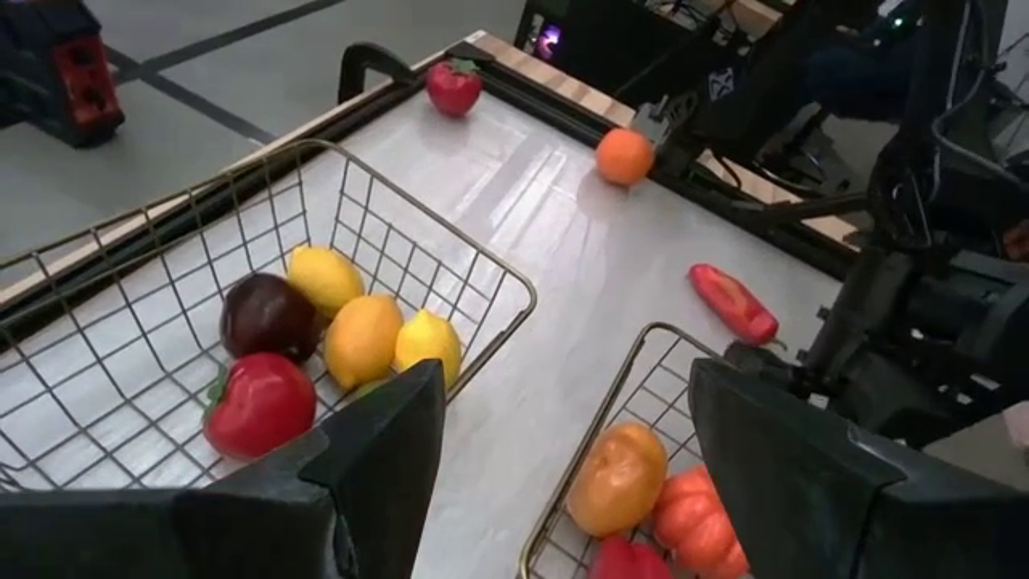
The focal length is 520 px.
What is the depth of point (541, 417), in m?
0.457
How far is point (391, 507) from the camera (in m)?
0.076
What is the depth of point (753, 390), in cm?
8.8
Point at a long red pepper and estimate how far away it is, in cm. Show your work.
Pixel: (732, 303)
Opposite edges: (696, 264), (768, 340)
Size in pixels = sqrt((768 - 696)**2 + (340 - 264)**2) = 105 px
Physical size ~ 11.9 cm
Depth = focal length * physical size / size in pixels = 520 * 11.9 / 105 = 58.9 cm
